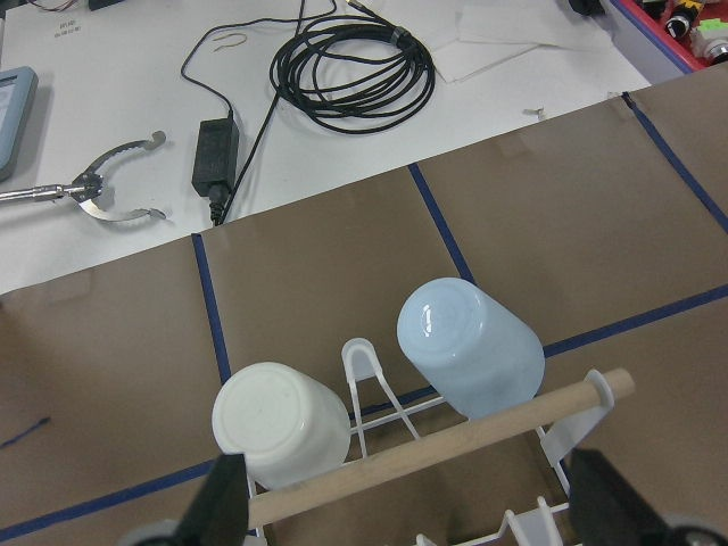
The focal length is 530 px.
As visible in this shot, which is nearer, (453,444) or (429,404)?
(453,444)

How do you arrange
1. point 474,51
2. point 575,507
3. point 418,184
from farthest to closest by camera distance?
point 474,51 → point 418,184 → point 575,507

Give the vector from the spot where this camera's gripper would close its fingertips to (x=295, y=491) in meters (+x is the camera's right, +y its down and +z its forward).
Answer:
(-0.046, 0.047, 0.092)

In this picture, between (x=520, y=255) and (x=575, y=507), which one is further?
(x=520, y=255)

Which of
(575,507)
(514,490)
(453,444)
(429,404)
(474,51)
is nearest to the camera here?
(575,507)

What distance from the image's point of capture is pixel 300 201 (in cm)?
55.6

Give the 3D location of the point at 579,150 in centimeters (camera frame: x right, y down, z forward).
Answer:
(21.8, -12.6, 54.2)

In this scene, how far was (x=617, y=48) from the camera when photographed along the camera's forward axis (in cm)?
71.1

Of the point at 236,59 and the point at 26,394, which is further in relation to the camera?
the point at 236,59

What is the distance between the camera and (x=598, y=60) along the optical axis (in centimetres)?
70.4

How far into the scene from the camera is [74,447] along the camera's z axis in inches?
18.05

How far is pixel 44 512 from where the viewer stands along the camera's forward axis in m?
0.435

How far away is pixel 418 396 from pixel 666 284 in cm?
23.8

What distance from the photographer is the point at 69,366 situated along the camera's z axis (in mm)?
497

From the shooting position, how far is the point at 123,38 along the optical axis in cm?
85.9

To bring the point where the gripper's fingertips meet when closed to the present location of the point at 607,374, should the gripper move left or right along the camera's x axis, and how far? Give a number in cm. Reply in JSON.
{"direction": "right", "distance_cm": 10.7}

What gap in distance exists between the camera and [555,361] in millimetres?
442

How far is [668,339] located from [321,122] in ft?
1.584

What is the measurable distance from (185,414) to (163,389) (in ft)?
0.112

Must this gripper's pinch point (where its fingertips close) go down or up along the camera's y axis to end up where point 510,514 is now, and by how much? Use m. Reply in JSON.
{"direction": "down", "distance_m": 0.060}

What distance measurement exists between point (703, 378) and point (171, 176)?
2.071 ft

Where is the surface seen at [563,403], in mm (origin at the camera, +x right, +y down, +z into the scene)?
(96, 63, 257)

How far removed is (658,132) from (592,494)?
0.516 meters

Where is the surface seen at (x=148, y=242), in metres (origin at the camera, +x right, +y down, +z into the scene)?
(-0.267, -0.037, 0.649)

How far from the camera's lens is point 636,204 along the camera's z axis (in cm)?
50.5

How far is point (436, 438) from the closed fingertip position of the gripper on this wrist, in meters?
0.102

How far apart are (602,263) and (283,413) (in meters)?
0.334
